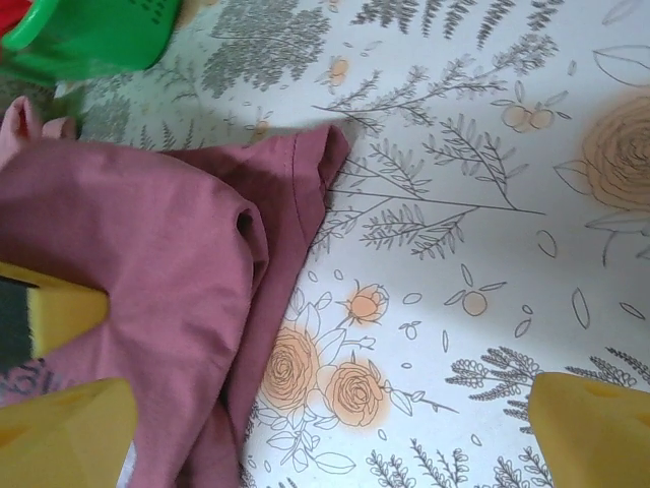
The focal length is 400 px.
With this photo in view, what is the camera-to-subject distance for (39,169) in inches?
7.65

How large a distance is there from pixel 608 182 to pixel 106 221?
21.9cm

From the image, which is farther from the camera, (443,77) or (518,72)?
(443,77)

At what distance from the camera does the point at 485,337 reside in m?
0.147

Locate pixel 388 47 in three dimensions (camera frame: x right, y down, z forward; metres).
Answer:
(0.032, -0.102, 0.205)

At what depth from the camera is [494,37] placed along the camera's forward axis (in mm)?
172

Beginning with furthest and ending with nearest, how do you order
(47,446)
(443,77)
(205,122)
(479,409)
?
1. (205,122)
2. (443,77)
3. (479,409)
4. (47,446)

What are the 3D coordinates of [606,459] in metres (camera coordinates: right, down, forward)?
(0.050, 0.038, 0.070)

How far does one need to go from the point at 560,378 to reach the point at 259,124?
0.717ft

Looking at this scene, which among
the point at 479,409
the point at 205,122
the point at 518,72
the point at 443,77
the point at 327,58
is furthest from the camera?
the point at 205,122

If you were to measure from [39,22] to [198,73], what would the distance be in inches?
4.14

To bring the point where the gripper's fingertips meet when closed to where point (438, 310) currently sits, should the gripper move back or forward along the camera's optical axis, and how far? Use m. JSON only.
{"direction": "forward", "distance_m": 0.066}

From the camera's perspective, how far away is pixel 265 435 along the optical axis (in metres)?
0.195

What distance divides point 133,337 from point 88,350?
2.6cm

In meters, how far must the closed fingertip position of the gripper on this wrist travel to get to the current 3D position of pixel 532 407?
0.048

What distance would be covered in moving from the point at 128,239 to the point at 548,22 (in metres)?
0.214

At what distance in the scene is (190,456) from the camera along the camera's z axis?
0.618 feet

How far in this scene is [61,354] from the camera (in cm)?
20.2

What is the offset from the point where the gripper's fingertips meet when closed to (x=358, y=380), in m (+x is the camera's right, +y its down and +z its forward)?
(0.012, 0.024, 0.079)

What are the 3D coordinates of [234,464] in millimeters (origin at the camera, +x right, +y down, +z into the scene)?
(-46, 107, 192)

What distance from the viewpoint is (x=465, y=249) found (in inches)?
6.23

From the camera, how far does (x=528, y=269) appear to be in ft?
0.470

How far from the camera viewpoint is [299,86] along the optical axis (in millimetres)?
239

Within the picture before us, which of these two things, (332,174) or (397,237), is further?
(332,174)

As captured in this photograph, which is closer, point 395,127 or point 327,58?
point 395,127

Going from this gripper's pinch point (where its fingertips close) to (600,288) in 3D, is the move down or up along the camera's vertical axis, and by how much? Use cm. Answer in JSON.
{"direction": "up", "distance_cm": 2.1}
